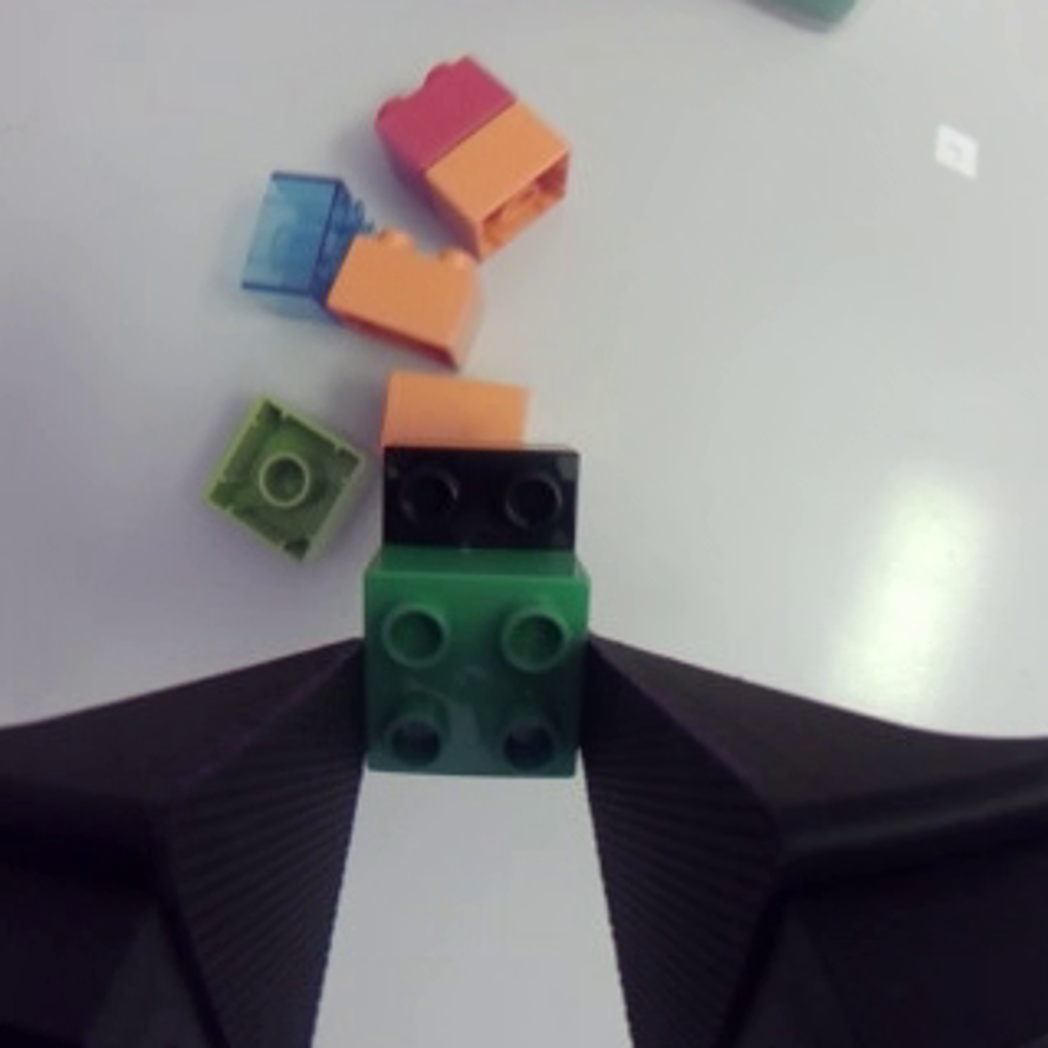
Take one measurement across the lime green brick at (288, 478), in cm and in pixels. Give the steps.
Actual size ~ 3.2 cm
Edges: (254, 531), (323, 428)
Size in pixels = sqrt((323 - 254)**2 + (531 - 428)**2) = 124 px
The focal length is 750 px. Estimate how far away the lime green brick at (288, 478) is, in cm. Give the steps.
Distance from the camera = focal length * actual size / size in pixels = 750 * 3.2 / 124 = 19.4 cm
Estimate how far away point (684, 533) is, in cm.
19.1
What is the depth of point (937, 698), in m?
0.183
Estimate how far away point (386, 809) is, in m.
0.191
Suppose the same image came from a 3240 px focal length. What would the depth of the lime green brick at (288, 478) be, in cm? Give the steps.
Distance from the camera = focal length * actual size / size in pixels = 3240 * 3.2 / 124 = 83.6 cm
